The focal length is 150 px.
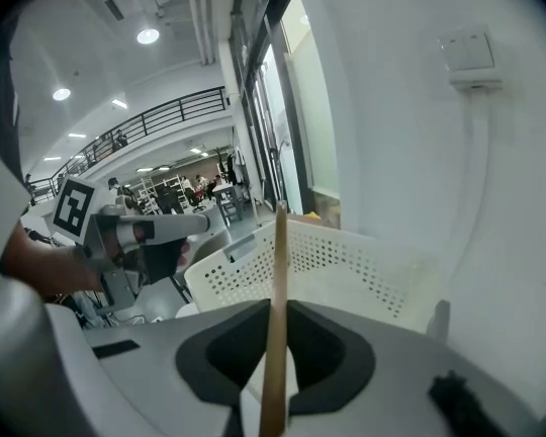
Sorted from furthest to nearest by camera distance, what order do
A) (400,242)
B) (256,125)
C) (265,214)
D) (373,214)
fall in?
(265,214)
(256,125)
(373,214)
(400,242)

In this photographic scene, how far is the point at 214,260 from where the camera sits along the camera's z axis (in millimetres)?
302

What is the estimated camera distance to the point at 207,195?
4966 mm

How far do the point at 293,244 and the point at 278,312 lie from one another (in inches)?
12.18

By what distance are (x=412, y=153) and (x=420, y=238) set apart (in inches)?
6.96

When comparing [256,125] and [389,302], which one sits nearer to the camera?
[389,302]

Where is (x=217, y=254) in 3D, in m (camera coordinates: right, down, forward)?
(-0.116, 0.074, 0.306)

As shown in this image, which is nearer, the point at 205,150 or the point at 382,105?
the point at 382,105

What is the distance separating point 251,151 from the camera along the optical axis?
3.65m

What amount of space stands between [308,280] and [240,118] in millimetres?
4051

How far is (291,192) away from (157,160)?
5472 millimetres

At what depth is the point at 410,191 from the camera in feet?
0.81

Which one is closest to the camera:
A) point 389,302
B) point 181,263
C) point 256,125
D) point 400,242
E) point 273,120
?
point 181,263

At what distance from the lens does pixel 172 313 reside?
1.40 metres

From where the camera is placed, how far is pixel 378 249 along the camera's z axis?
0.791 ft

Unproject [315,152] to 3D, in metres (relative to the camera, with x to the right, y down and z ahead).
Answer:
(0.363, -0.572, 1.227)

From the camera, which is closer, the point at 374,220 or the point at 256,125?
the point at 374,220

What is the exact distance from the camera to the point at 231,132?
15.395 feet

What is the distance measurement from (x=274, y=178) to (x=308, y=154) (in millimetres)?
1187

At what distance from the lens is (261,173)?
3685 millimetres

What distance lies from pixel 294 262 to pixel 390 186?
0.32 meters

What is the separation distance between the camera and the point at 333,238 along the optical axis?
314 mm

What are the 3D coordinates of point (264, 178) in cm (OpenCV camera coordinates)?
(-20.2, -92.5, 348.1)
